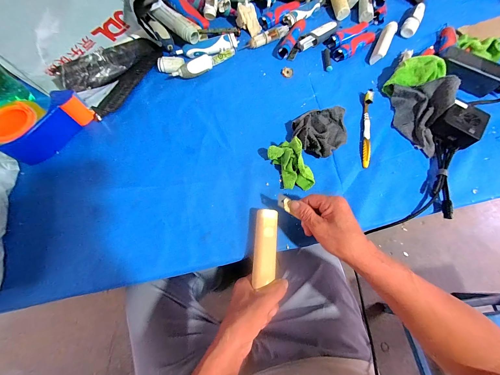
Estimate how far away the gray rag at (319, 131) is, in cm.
42.9
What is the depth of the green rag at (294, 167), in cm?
38.7
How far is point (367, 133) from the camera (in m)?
0.439
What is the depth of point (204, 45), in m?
0.494
